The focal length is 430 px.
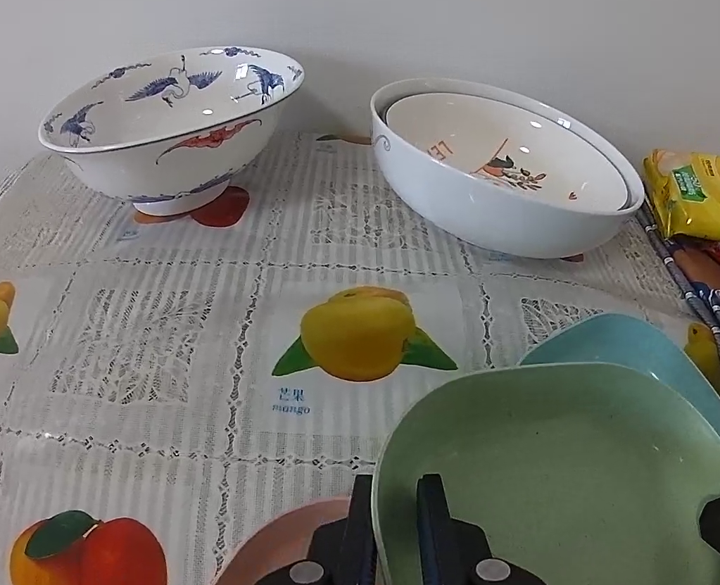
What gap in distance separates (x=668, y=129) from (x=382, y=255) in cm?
37.7

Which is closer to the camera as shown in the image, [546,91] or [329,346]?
[329,346]

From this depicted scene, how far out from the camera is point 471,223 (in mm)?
236

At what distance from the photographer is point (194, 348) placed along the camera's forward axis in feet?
0.665

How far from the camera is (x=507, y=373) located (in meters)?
0.134

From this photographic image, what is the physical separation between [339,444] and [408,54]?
1.061 feet

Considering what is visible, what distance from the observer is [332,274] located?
24.7cm

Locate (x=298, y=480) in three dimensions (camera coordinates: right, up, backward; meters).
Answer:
(-0.026, -0.076, -0.165)

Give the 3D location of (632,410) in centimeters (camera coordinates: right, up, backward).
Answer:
(10.6, -4.2, -14.0)

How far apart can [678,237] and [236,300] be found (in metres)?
0.390

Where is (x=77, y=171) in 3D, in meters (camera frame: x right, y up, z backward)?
(-0.170, 0.082, -0.216)

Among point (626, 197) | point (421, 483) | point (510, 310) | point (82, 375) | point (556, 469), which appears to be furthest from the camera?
point (626, 197)

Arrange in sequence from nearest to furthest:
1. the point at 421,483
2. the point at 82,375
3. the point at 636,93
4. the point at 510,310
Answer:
the point at 421,483, the point at 82,375, the point at 510,310, the point at 636,93

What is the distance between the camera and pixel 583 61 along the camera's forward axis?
331 mm

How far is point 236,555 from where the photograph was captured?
0.116 m

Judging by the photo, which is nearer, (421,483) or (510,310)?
(421,483)

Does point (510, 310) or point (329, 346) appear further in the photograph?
point (510, 310)

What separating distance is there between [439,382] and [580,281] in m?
0.144

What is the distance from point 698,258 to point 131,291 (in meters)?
0.453

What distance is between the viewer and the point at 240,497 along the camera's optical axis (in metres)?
0.157

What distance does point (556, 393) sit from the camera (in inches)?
5.50

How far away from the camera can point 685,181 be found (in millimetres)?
299

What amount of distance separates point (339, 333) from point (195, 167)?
12.5cm
